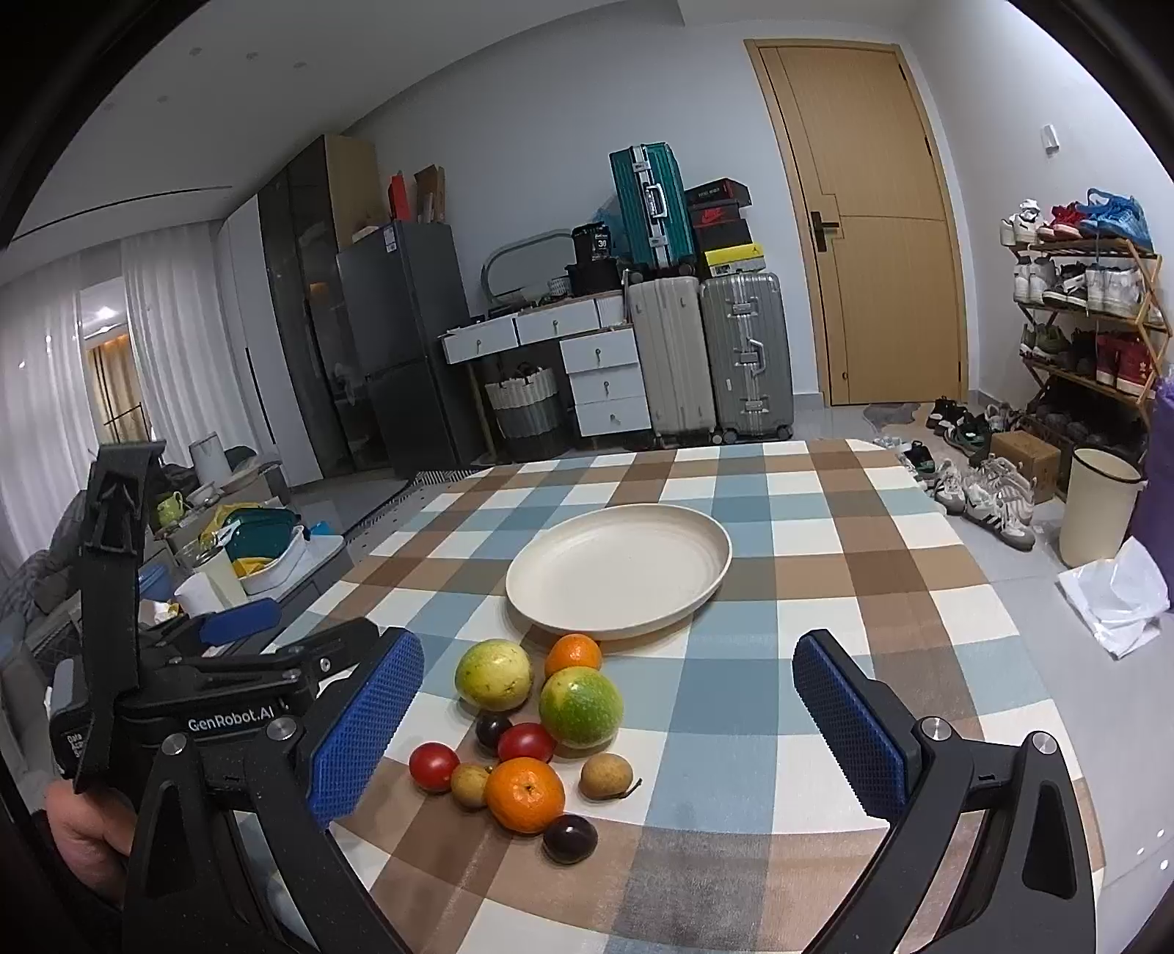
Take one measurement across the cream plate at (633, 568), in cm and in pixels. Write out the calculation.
True size: about 19.4 cm
Opposite edges: (507, 594), (731, 549)
Size in pixels = sqrt((731 - 507)^2 + (594 - 549)^2) = 228 px
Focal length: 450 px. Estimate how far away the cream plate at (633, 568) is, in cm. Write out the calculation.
Depth = focal length * true size / size in pixels = 450 * 19.4 / 228 = 38.3 cm
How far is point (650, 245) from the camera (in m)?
1.680
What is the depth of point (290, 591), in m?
0.710
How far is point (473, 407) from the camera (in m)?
2.382
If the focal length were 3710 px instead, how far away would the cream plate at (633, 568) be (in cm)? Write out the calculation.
Depth = focal length * true size / size in pixels = 3710 * 19.4 / 228 = 315.7 cm
